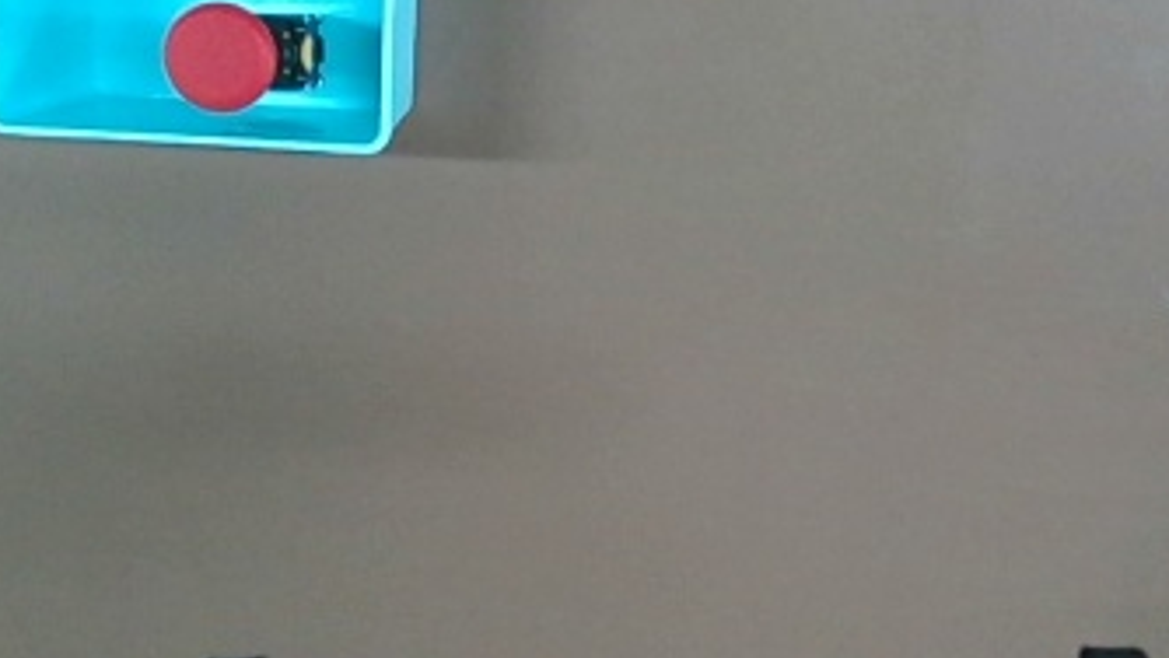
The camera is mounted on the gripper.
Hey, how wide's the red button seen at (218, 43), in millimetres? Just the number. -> 36
